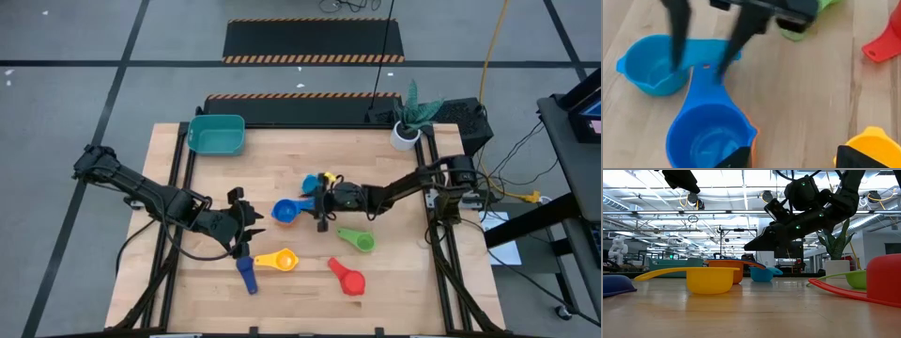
Compare the depth of the spot at pixel 770,77 and the spot at pixel 732,144; which is closer to the camera? Reply in plain English. -> Of the spot at pixel 770,77 and the spot at pixel 732,144, the camera is closer to the spot at pixel 732,144.
depth of the spot at pixel 634,64
Reply in plain English. -> The spot at pixel 634,64 appears at a camera distance of 13.8in.
If I'm looking through this camera, how far away is the spot at pixel 849,151? Reply in plain English. -> The camera depth at the spot at pixel 849,151 is 3.7in.
Camera distance of the spot at pixel 612,52? Reply in plain English. -> In camera coordinates, the spot at pixel 612,52 has a depth of 16.1in.
What distance is the spot at pixel 622,19 from the camera at? Reply in plain English. -> The estimated depth of the spot at pixel 622,19 from the camera is 17.4in.
